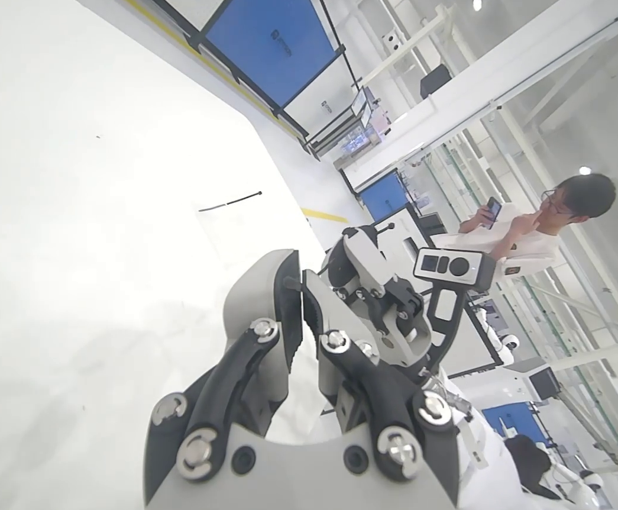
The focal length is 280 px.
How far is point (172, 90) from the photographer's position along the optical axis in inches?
16.27

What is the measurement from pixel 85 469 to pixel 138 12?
7.710 ft

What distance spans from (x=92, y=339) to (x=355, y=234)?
18.8 centimetres

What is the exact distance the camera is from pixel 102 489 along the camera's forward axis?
0.130 meters

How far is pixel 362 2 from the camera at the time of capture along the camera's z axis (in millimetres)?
3796

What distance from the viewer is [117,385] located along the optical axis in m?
0.163

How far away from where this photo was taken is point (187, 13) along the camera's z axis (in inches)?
71.97

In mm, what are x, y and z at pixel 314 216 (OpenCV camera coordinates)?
(52, -371, 2677)

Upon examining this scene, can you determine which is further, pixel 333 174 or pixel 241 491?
pixel 333 174

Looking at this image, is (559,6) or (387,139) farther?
(387,139)

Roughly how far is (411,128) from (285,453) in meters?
3.777

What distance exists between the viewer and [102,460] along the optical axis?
137 millimetres

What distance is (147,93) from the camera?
1.160 feet

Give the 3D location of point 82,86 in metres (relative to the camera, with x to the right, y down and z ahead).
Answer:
(-0.227, -0.168, 0.264)

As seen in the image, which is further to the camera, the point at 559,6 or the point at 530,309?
the point at 530,309

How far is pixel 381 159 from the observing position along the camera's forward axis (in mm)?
3597

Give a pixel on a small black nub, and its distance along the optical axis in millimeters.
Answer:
(287, 282), 111 millimeters

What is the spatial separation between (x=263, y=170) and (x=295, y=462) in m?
0.572
